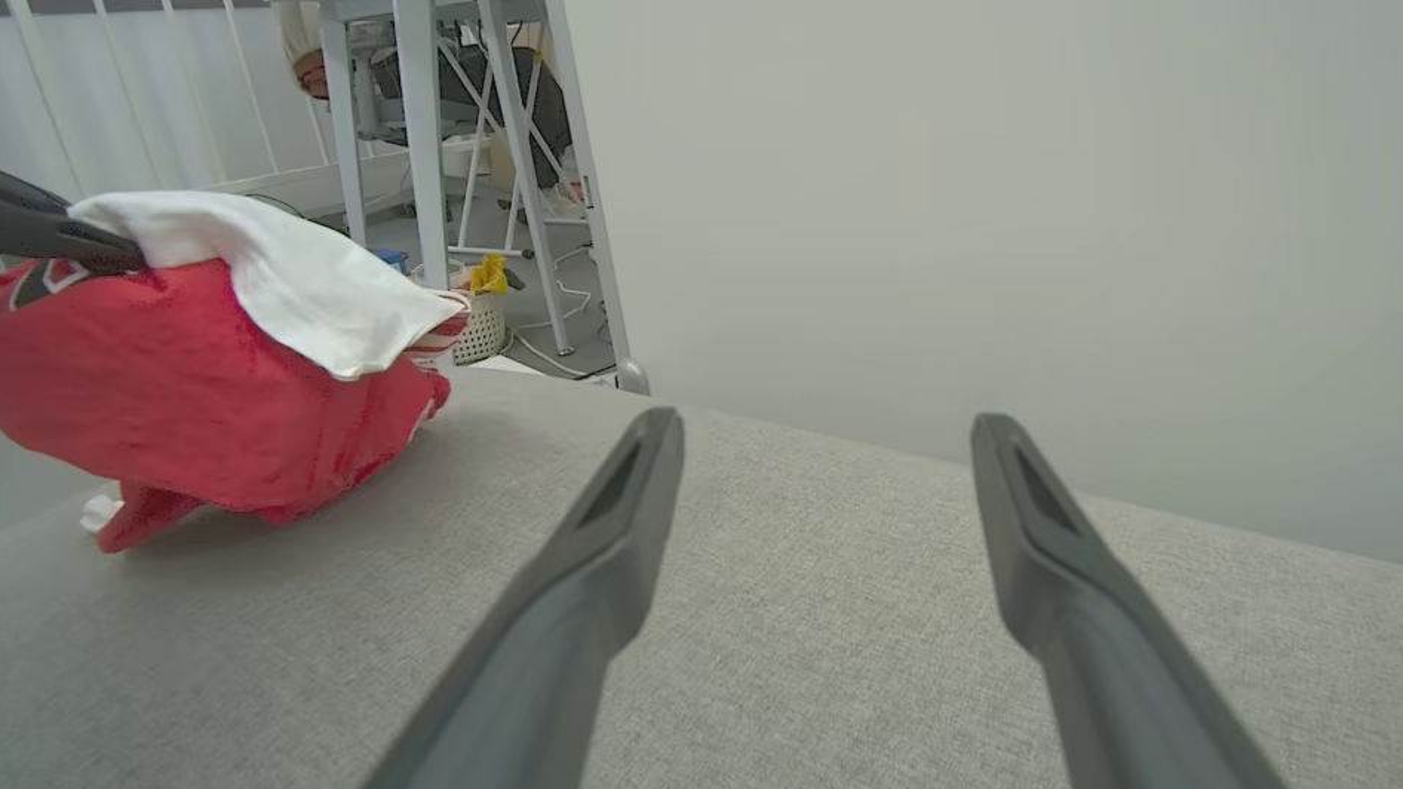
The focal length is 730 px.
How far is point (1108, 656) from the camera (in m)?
0.069
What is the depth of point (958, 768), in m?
0.214
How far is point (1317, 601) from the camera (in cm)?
27.8
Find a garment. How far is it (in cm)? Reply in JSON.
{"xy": [181, 383], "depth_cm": 27.3}
